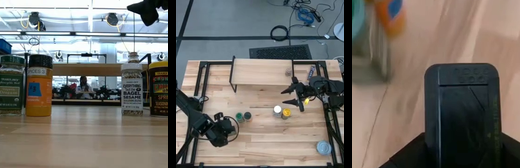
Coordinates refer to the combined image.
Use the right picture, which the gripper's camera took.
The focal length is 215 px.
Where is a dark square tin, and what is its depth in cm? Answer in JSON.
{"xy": [463, 121], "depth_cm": 8.5}
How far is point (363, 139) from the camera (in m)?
0.213
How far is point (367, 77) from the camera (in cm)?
18.5
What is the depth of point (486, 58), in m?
0.229
